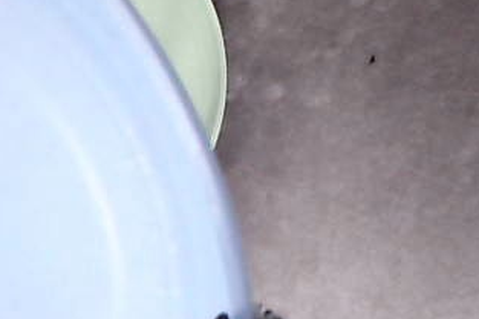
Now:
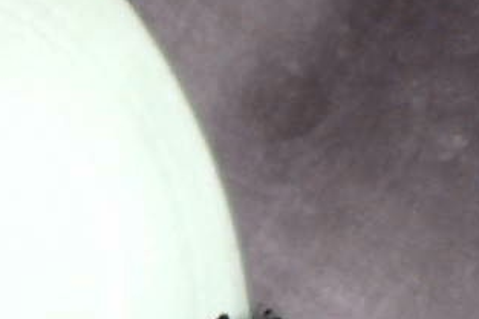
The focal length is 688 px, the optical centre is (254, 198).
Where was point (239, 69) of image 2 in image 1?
hidden
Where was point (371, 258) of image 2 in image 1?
hidden
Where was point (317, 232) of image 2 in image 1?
hidden
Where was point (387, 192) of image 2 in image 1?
hidden
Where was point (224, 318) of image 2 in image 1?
on the gripper
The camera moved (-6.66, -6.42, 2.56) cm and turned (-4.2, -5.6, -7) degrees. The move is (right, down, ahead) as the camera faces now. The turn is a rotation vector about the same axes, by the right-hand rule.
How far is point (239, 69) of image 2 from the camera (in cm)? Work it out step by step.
Same point in image 1: hidden, so can't triangulate
Depth by eye ~ 41.8 cm
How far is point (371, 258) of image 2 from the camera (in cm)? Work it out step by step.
Same point in image 1: hidden, so can't triangulate
Depth by eye ~ 38.3 cm
